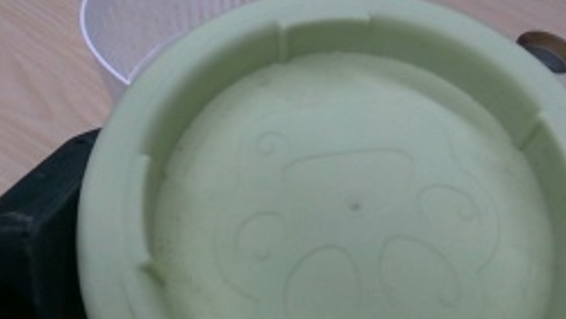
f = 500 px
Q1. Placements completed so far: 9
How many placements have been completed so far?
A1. 9 placements

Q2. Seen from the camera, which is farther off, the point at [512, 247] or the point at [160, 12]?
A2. point at [160, 12]

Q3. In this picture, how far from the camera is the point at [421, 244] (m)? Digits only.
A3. 0.071

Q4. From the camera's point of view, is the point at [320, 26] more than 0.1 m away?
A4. no

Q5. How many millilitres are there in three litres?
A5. There are 3,000 millilitres in three litres.

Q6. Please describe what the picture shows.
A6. The picture shows a pale green, shallow round object with raised curling lines on its surface, with a clear plastic container behind it and a dark object at the left, over a wood-grain surface.

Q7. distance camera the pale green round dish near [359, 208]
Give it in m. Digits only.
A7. 0.073

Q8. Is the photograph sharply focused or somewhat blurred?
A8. The photograph is somewhat blurred.

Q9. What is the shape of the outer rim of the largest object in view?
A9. The outer rim is circular.

